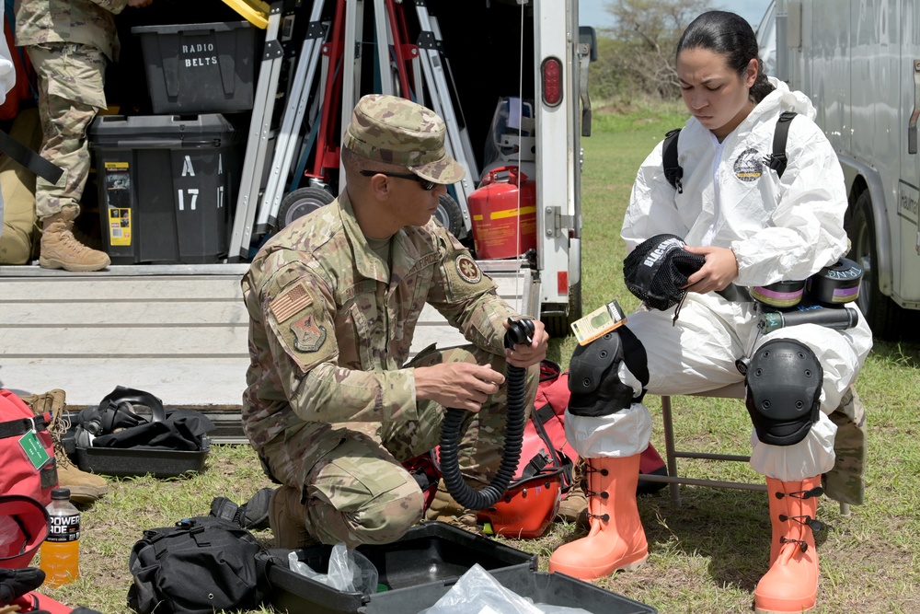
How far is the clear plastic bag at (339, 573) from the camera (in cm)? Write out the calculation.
Endpoints: (288, 554), (377, 590)
Actual size: about 26.2 cm
Size in pixels = sqrt((377 - 288)^2 + (590 - 554)^2) = 96 px
Focal length: about 1100 px
Distance from the camera = focal length * actual size / size in pixels = 1100 * 26.2 / 96 = 300.2 cm
